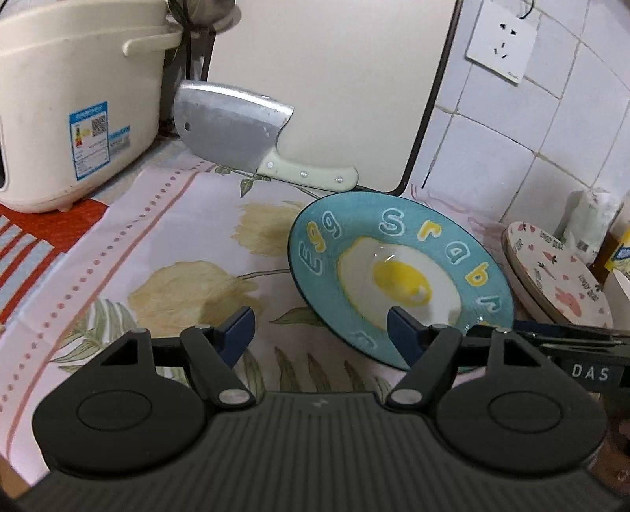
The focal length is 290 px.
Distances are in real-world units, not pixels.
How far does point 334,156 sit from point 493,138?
9.03 inches

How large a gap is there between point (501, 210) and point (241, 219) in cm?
38.9

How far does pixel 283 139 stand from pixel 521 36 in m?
0.35

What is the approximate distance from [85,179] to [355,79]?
0.985 ft

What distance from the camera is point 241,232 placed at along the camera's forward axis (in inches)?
9.86

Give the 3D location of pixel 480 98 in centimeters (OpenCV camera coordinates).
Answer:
(21.4, -19.0, 31.0)

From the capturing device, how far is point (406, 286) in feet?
0.79

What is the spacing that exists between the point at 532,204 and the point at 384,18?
356 millimetres

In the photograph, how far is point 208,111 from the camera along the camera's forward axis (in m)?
0.31

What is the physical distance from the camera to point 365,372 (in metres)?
0.18

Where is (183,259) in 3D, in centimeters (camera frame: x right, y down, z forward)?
(-10.4, 1.3, 21.2)

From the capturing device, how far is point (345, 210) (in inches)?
10.85

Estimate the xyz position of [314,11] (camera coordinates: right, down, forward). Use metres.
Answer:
(-0.004, -0.258, 0.253)

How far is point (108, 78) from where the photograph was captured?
18.4cm

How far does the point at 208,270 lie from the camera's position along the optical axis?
0.694ft

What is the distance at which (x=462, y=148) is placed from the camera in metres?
0.36

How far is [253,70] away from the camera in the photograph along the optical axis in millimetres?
297

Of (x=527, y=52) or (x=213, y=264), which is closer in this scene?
(x=213, y=264)

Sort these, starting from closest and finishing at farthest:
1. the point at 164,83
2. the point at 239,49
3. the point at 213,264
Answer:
the point at 213,264
the point at 239,49
the point at 164,83

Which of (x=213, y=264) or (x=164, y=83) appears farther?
(x=164, y=83)

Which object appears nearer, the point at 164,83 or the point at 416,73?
the point at 416,73

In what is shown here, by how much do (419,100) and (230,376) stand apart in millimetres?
327

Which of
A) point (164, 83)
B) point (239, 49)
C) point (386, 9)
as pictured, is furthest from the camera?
point (164, 83)
